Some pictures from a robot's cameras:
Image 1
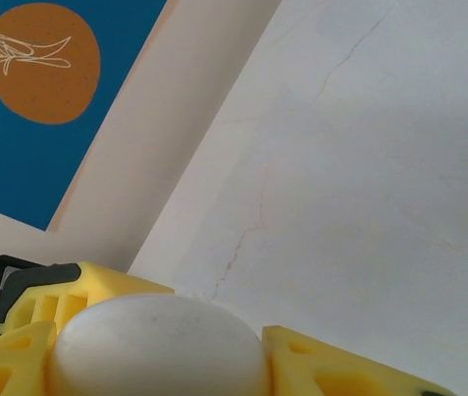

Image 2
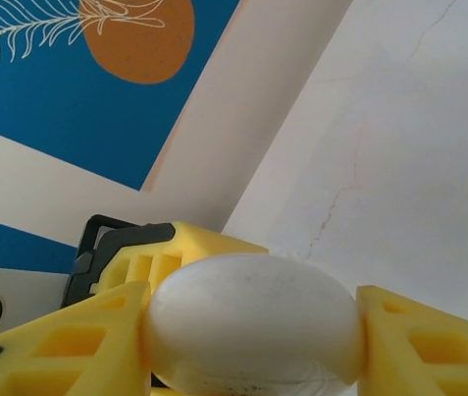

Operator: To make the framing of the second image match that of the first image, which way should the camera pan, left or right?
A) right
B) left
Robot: A
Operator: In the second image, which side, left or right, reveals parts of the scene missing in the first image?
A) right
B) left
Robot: B
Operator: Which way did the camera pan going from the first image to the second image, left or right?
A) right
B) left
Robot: B
